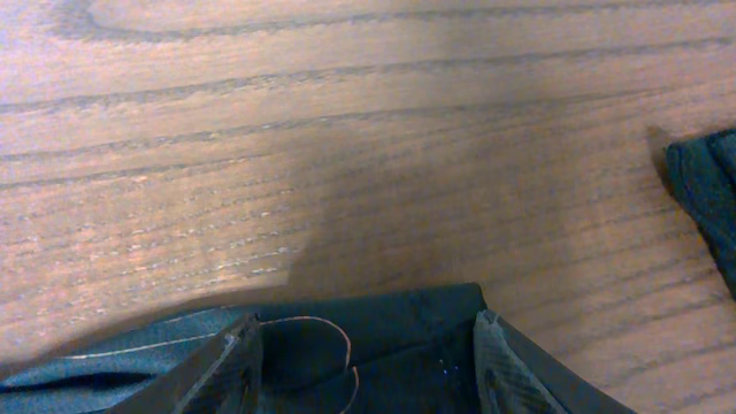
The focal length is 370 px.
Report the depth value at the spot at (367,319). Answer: The camera is 10.5 cm from the spot at (367,319).
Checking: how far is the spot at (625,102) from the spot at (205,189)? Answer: Straight line: 13.6 cm.
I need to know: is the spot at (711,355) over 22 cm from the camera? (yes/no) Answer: No.
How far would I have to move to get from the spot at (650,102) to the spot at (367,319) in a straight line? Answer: My estimate is 10.8 cm.
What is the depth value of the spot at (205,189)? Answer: Its depth is about 12.3 cm.
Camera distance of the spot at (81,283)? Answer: Depth: 12.1 cm.
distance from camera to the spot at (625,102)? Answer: 11.4 cm or so.
